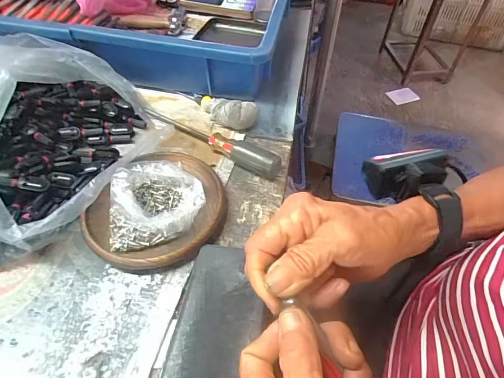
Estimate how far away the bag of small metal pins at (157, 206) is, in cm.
29.0
